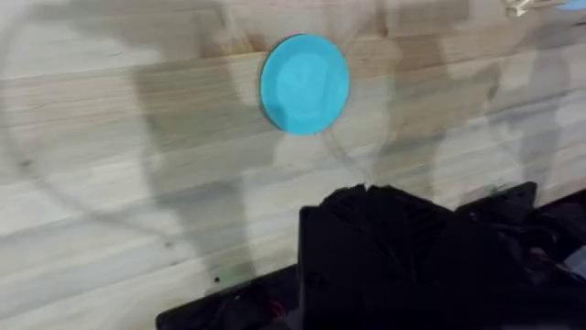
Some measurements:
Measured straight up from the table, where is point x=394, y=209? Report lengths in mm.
276 mm.
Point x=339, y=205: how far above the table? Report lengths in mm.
264 mm.
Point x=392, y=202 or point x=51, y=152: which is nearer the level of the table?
Point x=51, y=152.
